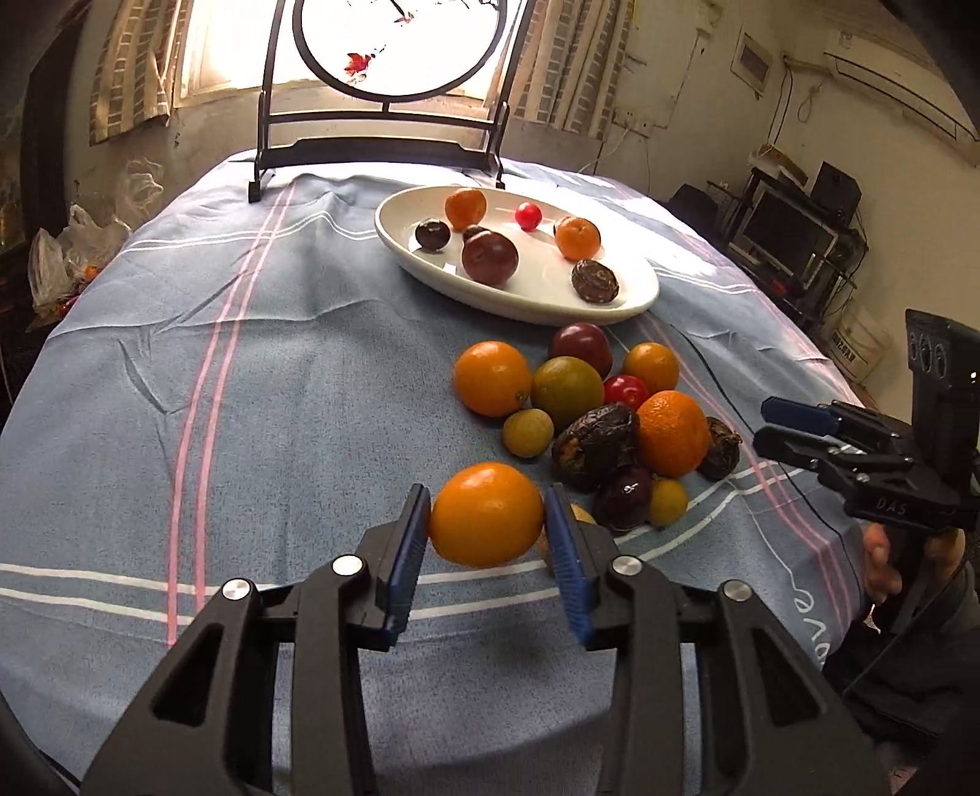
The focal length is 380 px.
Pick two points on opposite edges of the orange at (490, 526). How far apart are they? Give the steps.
True size ≈ 3.2 cm
Edge pixels: (462, 470), (508, 562)
Apparent size = √((508 − 462)² + (562 − 470)²) = 103 px
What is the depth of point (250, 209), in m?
0.327
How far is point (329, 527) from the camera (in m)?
0.135
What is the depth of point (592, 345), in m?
0.207
